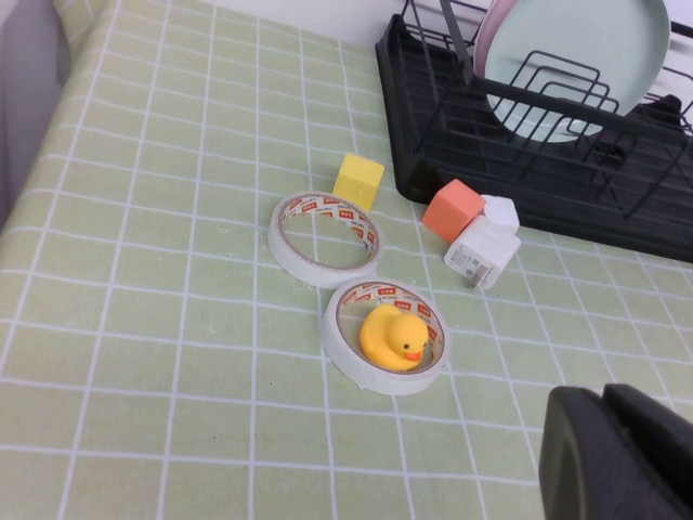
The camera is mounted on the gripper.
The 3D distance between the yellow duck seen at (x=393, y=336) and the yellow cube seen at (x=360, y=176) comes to 6 in.
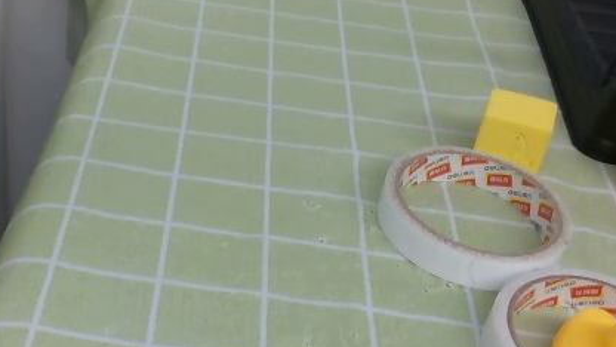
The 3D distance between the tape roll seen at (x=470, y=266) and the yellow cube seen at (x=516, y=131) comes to 4 in.
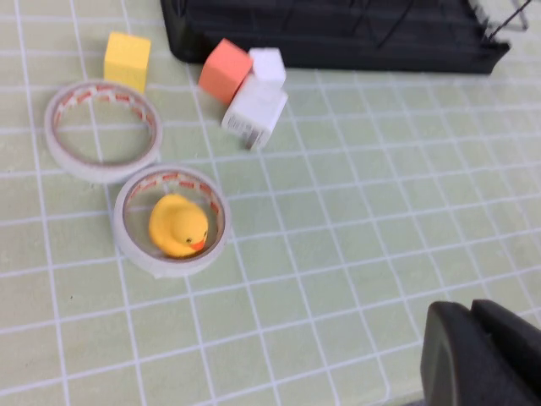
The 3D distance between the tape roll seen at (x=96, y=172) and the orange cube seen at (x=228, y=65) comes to 6 in.
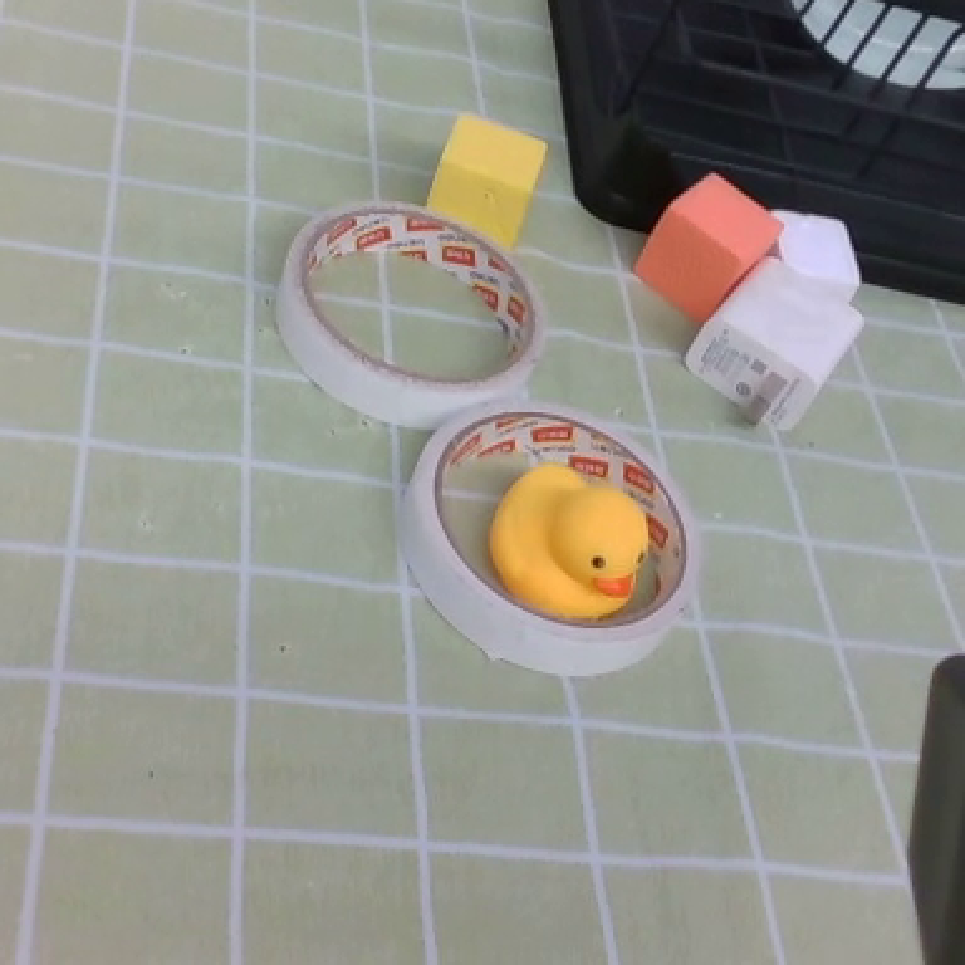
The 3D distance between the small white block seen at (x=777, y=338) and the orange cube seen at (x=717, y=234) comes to 2 in.
